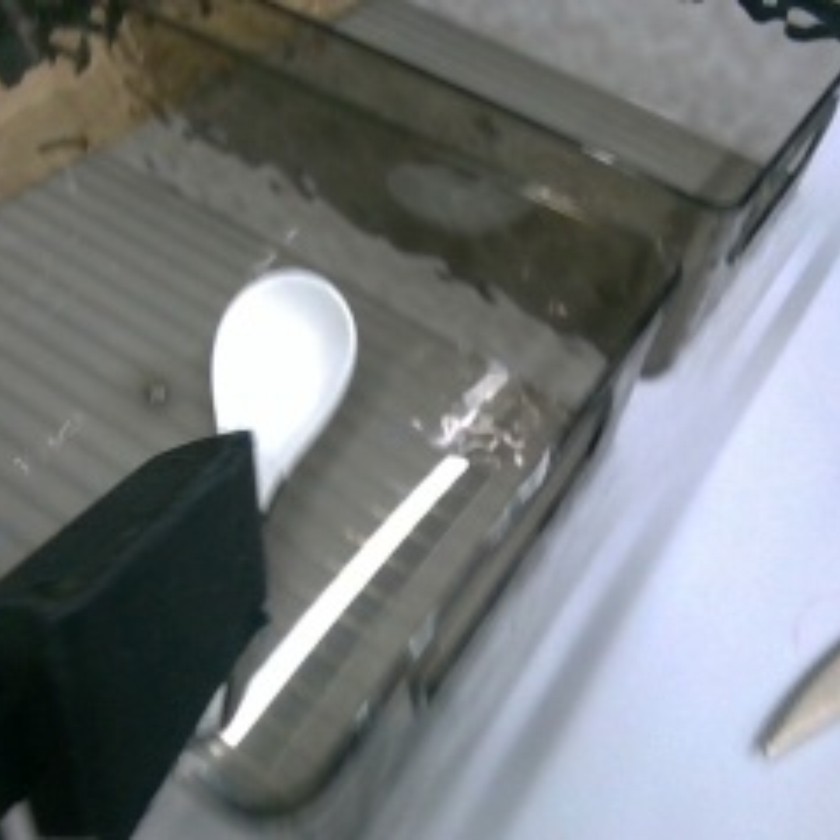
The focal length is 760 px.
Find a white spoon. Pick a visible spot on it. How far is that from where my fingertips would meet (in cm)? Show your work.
Where the fingertips would meet: pixel (590, 463), depth ≈ 11.2 cm
White spoon: pixel (288, 330), depth ≈ 23.8 cm
Forward = object depth − fingertip depth = 23.8 − 11.2 = 12.6 cm
Right of the fingertips ≈ -8.3 cm
Down from the fingertips ≈ -3.4 cm
Distance = √(forward² + right² + down²) = √(12.6² + (-8.3)² + (-3.4)²) = 15.5 cm
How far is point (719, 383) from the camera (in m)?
0.272
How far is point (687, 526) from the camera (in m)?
0.236
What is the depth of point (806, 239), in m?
0.323
